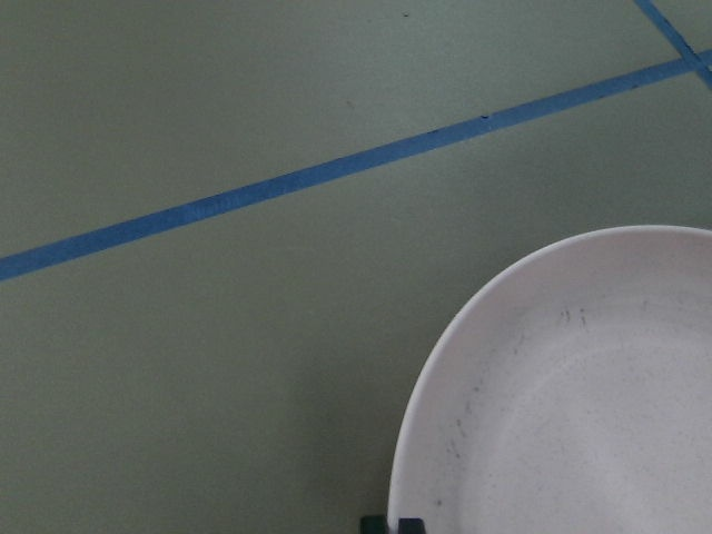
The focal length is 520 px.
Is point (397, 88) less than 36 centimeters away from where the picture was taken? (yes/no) Yes.
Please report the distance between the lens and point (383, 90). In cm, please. The camera is 25.8 centimeters from point (383, 90).
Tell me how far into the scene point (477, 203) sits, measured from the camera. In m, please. 0.237 meters.
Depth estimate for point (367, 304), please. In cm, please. Around 21.3 centimeters.
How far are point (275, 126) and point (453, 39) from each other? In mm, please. Somewhere around 111 millimeters.
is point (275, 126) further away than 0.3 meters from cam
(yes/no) No.
